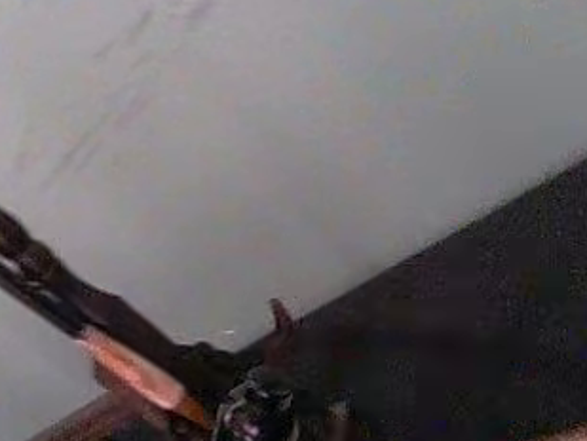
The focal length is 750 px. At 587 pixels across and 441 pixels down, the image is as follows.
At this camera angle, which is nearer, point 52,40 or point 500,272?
point 500,272

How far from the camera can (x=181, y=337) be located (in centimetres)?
47.8

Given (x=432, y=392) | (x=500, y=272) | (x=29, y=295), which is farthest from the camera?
(x=500, y=272)

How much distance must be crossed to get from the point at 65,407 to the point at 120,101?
0.908ft

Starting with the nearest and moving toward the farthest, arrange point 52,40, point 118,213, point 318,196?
point 52,40, point 318,196, point 118,213

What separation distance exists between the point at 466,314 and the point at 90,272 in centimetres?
23.2

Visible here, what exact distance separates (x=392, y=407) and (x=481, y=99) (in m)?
0.142

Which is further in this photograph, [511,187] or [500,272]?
[511,187]

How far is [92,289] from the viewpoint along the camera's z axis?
236 mm

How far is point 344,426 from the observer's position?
0.306 metres

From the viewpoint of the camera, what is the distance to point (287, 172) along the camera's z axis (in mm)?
390

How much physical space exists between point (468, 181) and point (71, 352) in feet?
0.950

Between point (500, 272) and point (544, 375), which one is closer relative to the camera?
point (544, 375)

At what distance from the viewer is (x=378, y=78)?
0.354m

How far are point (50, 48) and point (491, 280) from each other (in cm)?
23.4

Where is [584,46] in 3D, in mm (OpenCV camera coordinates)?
(117, -71, 335)

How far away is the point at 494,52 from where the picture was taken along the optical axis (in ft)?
1.118

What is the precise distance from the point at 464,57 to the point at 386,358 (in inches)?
5.37

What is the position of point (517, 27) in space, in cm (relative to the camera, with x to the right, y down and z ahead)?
(9.1, -7.9, 33.3)

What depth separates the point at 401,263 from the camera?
1.311 feet

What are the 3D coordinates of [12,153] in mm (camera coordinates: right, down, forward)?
(-158, -39, 405)

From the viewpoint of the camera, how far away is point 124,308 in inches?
9.52

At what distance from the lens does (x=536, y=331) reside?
11.73 inches
